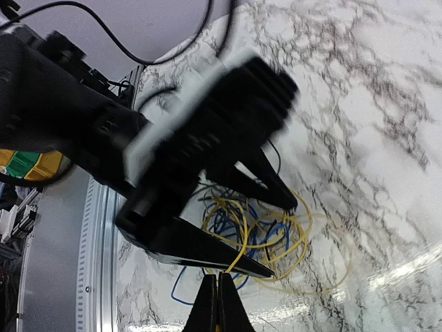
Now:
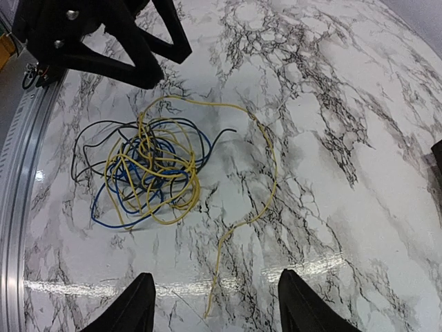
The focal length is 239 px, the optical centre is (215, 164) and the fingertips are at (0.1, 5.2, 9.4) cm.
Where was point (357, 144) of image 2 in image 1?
[420, 123]
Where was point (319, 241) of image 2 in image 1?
[402, 238]
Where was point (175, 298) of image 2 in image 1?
[262, 323]
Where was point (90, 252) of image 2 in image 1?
[178, 291]
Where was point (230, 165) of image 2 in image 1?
[298, 182]
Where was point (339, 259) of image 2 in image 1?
[425, 253]
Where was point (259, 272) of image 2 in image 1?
[344, 284]
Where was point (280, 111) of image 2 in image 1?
[335, 113]
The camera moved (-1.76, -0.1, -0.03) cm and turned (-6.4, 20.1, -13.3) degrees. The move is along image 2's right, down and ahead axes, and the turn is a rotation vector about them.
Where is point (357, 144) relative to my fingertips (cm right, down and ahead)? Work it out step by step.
Match in image 1: (420, 123)
Lens distortion: too large to triangulate
Depth by eye: about 22.4 cm
Right of the camera: about 15.2 cm
Down from the camera: about -2.1 cm
Offset = (right, down, depth) - fingertips = (15.2, -2.1, 22.4) - (0.1, 5.2, 9.4) = (15.1, -7.3, 13.0) cm
Would closing now pinch that exact spot? no
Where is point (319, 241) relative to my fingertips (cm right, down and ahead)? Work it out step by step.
Match in image 1: (402, 238)
Lens distortion: too large to triangulate
Depth by eye: about 18.8 cm
Right of the camera: about 9.1 cm
Down from the camera: about 6.7 cm
Offset = (right, down, depth) - fingertips = (9.1, 6.7, 18.8) - (0.1, 5.2, 9.4) = (9.0, 1.5, 9.4) cm
Would closing now pinch that exact spot? no
